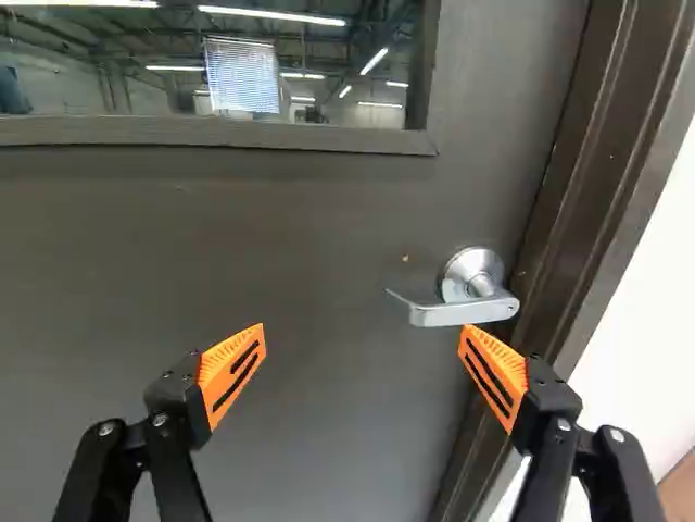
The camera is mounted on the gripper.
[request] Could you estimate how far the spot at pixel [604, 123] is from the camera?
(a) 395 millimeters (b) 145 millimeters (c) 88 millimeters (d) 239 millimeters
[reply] (d) 239 millimeters
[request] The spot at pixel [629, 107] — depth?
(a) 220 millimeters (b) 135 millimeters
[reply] (a) 220 millimeters
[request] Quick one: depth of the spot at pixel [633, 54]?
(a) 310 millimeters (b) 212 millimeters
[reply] (b) 212 millimeters
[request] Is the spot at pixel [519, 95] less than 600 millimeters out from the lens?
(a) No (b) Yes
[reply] (b) Yes
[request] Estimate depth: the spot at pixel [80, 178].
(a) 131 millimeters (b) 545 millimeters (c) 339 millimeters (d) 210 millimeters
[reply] (d) 210 millimeters
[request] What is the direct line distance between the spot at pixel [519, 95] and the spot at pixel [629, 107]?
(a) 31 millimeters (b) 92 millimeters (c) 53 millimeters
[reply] (b) 92 millimeters
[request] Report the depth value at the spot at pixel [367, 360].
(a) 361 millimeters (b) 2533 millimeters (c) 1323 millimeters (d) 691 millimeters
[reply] (a) 361 millimeters
